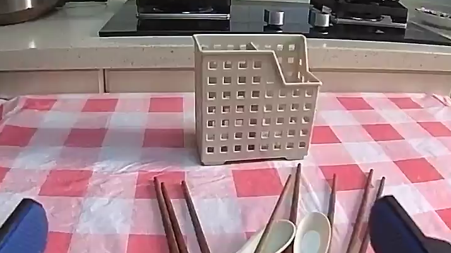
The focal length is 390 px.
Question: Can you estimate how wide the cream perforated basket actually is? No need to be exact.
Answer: 0.15m

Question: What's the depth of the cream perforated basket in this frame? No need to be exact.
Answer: 0.46m

